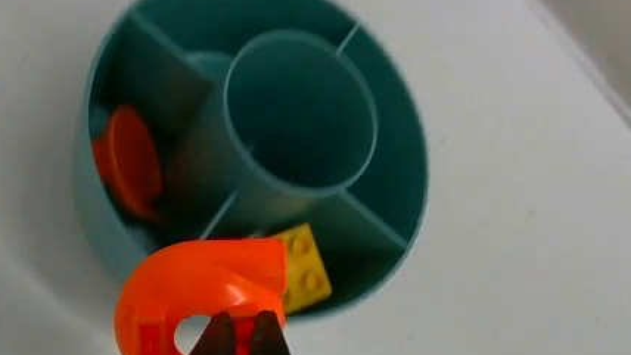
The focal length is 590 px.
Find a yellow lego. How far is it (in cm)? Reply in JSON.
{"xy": [310, 286], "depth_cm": 24.0}
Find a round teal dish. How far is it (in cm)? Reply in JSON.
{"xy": [276, 109], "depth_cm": 25.9}
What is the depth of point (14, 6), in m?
0.298
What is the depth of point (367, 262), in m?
0.254
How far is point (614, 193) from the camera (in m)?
0.454
